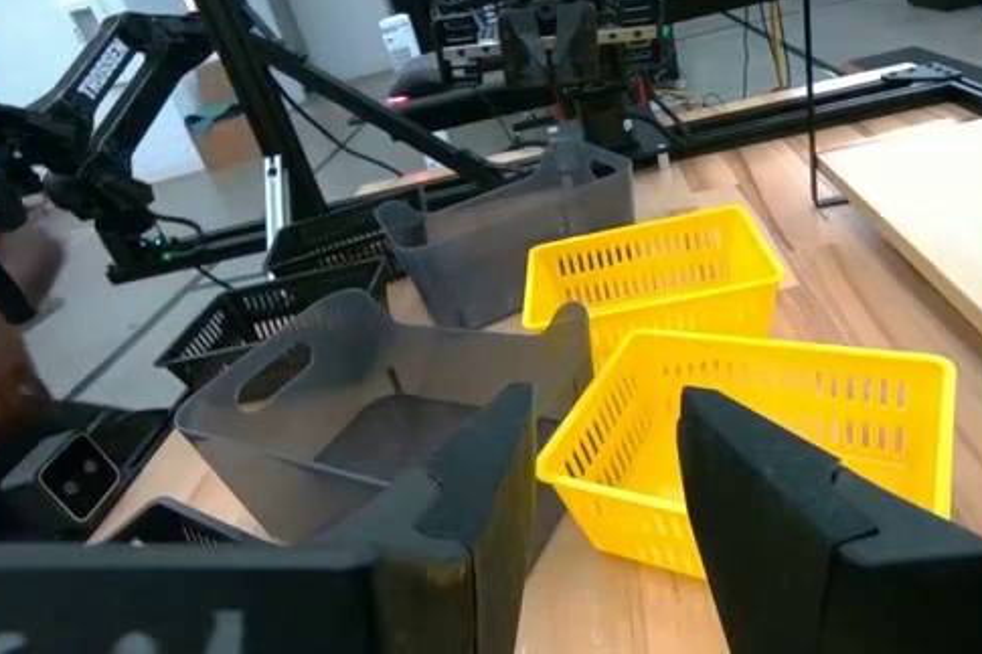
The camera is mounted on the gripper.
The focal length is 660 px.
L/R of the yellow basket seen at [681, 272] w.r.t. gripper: Right
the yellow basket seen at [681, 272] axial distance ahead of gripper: 35.6 cm
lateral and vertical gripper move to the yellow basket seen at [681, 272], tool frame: Right: 8.3 cm, down: 9.8 cm
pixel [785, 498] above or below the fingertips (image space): Below
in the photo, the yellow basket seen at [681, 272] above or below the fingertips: Above
